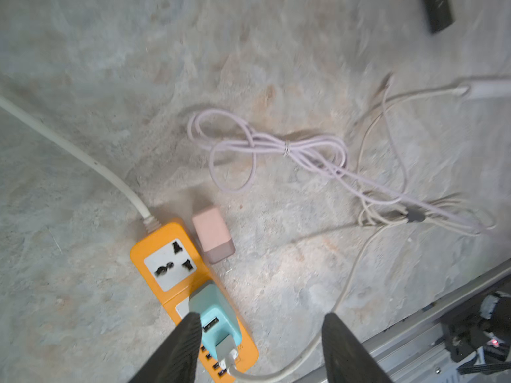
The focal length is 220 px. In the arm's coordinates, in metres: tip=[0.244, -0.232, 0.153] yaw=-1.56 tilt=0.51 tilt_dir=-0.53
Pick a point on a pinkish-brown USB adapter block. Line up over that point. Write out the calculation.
Pinkish-brown USB adapter block: at (213, 234)
Going straight down, the gripper lands at: (230, 250)
Gap right in the picture ≈ -0.015 m
Gap up in the picture ≈ 0.015 m
Picture right, in the arm's axes = (cos(yaw), sin(yaw)) = (cos(-1.56), sin(-1.56)) = (0.011, -1.000)
Picture up, in the arm's axes = (-sin(yaw), cos(yaw)) = (1.000, 0.011)
Move = gap right × picture right + gap up × picture up = -0.015 × (0.011, -1.000) + 0.015 × (1.000, 0.011) = (0.015, 0.015) m
New position = tip + move = (0.244, -0.232) + (0.015, 0.015) = (0.259, -0.217) m
Distance to move = √(0.015² + 0.015²) = 0.021 m
Lined up to begin with (within 0.02 m)? 0.021 ≥ 0.02, so no
